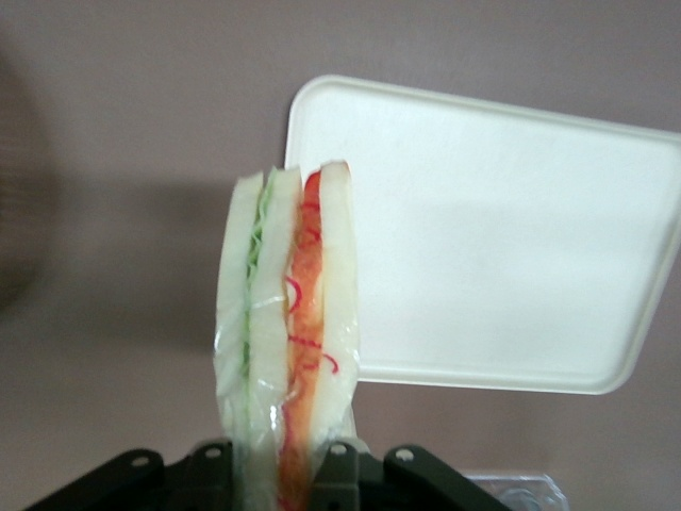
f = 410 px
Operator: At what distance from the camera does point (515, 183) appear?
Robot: 37.6 centimeters
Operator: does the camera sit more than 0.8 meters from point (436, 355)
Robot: no
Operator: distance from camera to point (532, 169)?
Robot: 37.4 centimeters
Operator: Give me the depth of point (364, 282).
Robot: 38.2 centimeters
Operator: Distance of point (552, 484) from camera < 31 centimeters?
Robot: no
